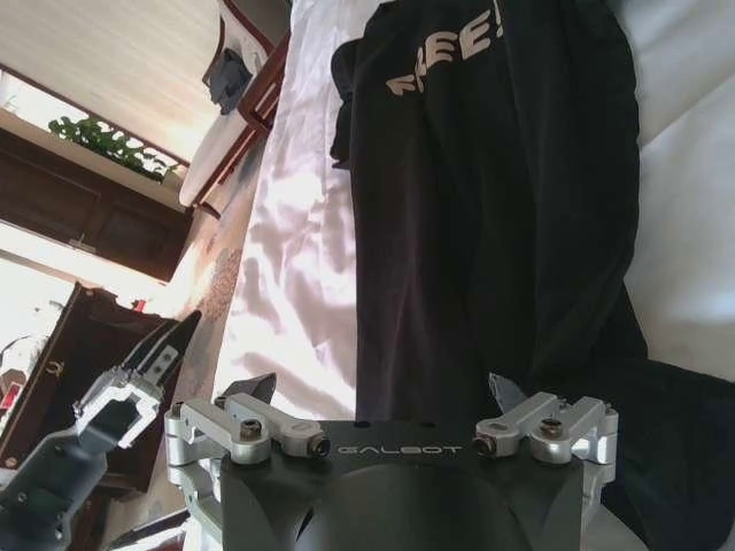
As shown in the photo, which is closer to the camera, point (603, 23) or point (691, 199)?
point (691, 199)

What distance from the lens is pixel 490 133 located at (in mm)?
364

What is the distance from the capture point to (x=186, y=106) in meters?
4.02

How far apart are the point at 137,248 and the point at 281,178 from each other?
15.041 ft

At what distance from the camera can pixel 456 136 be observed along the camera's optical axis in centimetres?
39.0

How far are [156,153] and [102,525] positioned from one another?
3.75 metres

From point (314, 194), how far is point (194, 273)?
3.70 metres

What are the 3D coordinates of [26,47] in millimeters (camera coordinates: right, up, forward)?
(-2714, 1876, 3622)

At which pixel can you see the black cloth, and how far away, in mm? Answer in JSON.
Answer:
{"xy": [494, 195], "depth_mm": 326}

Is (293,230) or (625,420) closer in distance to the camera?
(625,420)

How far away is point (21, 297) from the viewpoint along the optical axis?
4.46 metres

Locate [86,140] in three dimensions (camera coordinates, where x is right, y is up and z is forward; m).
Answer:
(-2.947, 1.481, 4.778)

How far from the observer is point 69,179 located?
458.7 cm

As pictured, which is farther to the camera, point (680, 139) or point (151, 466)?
point (151, 466)

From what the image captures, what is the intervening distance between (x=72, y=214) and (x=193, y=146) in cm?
141.5

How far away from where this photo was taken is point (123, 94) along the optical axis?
12.915 feet

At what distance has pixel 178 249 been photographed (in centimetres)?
503.3

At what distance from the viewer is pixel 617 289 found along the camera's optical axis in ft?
0.74
